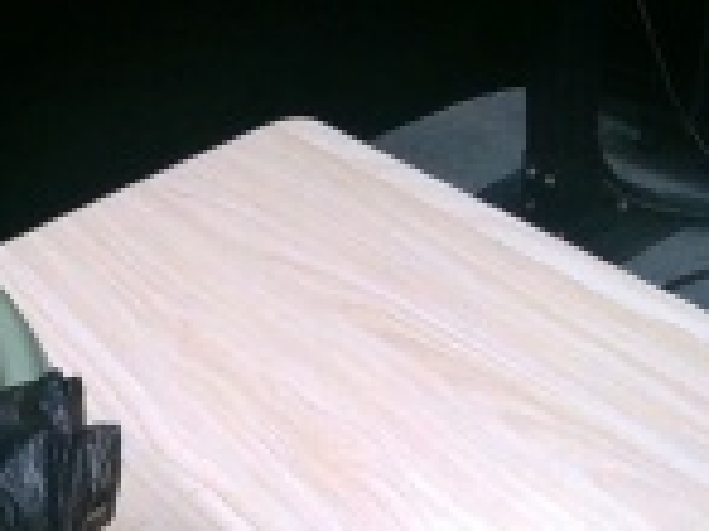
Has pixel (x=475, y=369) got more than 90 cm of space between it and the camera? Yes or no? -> No.
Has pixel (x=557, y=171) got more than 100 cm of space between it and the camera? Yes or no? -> Yes.
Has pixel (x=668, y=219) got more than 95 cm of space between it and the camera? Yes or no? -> Yes.
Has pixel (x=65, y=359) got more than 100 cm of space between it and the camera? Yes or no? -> No.
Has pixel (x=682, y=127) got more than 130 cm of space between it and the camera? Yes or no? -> Yes.
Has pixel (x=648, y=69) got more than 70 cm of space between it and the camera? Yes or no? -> Yes.
